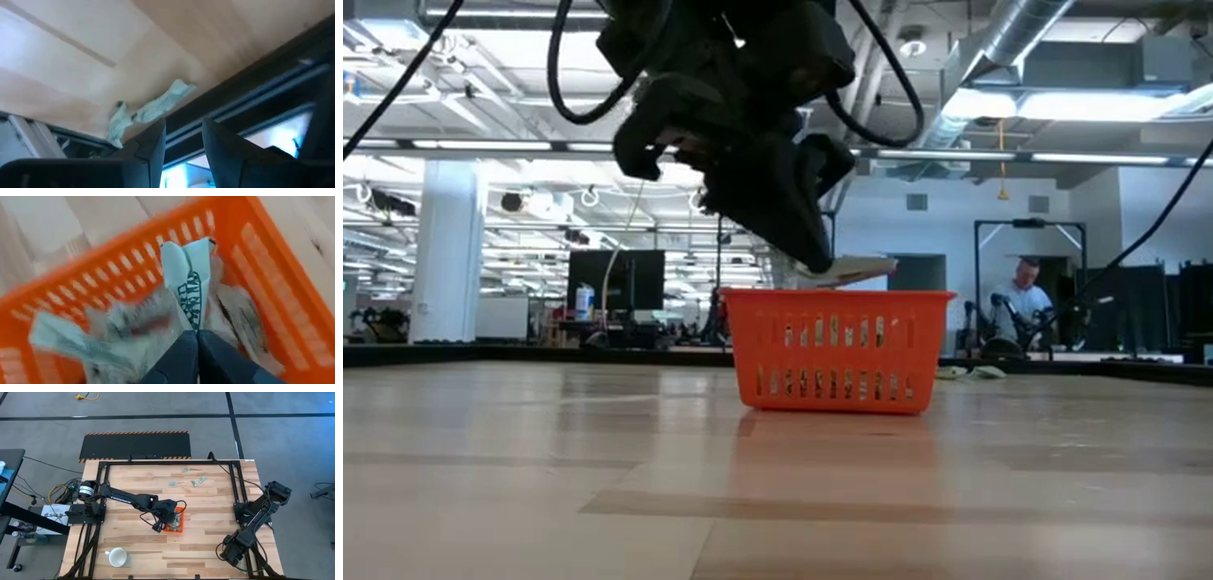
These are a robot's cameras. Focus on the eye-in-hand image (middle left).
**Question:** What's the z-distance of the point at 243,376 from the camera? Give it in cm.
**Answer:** Along the camera's viewing axis, the point at 243,376 is 7.0 cm out.

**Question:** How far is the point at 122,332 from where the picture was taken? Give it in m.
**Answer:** Along the camera's viewing axis, the point at 122,332 is 0.160 m out.

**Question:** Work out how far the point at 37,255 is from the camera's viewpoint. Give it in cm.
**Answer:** The point at 37,255 appears at a camera distance of 21.6 cm.

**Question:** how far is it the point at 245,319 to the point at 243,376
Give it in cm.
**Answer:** The estimated distance from the point at 243,376 to the point at 245,319 is 9.9 cm.

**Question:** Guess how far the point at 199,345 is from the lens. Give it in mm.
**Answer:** The distance between the lens and the point at 199,345 is 92 mm.

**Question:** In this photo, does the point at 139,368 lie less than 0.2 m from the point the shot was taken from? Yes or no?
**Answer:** Yes.

